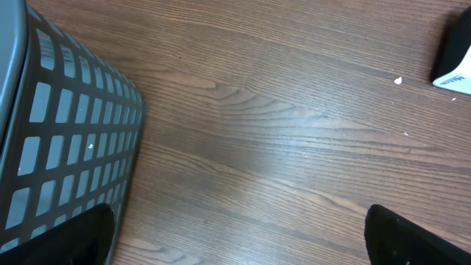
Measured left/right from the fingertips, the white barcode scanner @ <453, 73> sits 0.298 m to the right.
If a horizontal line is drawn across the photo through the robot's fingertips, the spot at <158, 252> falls below it.
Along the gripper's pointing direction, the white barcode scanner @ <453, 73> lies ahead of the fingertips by 0.258 m.
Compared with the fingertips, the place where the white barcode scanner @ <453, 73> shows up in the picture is higher.
